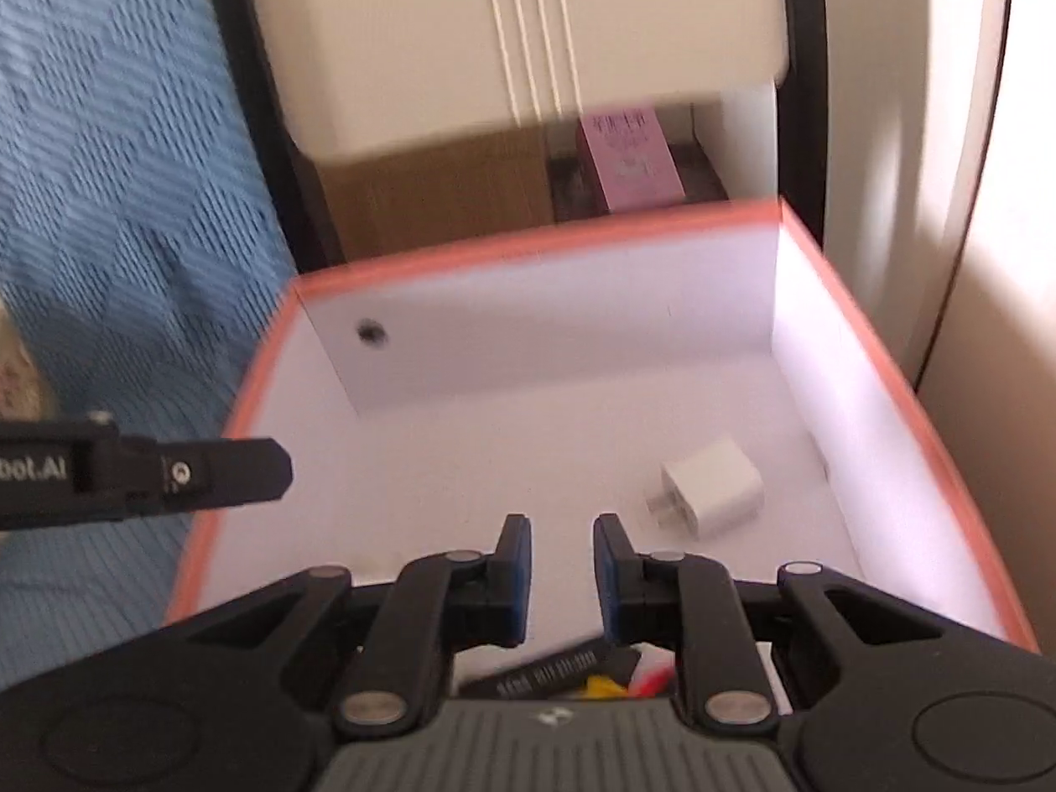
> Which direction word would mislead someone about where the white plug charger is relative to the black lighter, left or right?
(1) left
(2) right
1
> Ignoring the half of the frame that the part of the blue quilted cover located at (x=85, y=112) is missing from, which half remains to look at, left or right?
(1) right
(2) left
2
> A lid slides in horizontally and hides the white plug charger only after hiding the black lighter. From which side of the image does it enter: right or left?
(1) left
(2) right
1
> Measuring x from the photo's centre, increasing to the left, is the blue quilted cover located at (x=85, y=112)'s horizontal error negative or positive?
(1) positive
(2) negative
1
